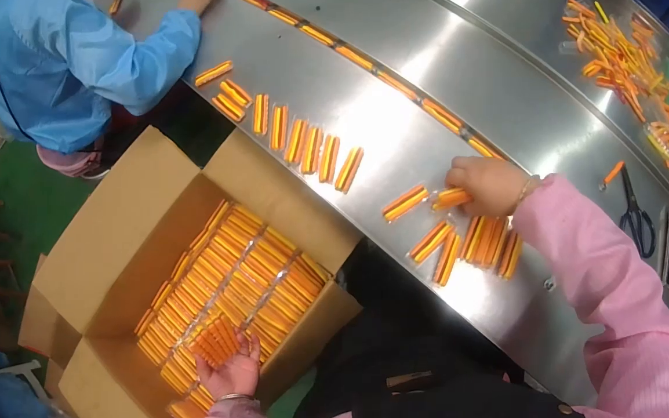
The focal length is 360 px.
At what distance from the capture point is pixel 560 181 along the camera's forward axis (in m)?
0.361

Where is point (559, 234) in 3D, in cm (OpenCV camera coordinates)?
(25.9, 2.7, 35.1)

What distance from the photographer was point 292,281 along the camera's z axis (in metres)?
0.709

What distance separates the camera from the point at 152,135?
618 mm

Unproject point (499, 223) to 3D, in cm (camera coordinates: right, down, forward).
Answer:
(25.1, 2.1, 50.1)

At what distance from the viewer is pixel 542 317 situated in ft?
1.592

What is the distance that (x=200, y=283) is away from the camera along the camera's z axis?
737mm

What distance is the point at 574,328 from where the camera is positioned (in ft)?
1.536

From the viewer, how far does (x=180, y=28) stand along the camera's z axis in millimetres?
606

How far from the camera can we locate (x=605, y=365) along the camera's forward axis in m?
0.268

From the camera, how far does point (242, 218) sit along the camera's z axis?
2.513 feet

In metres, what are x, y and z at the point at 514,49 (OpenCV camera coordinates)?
(0.360, -0.326, 0.600)
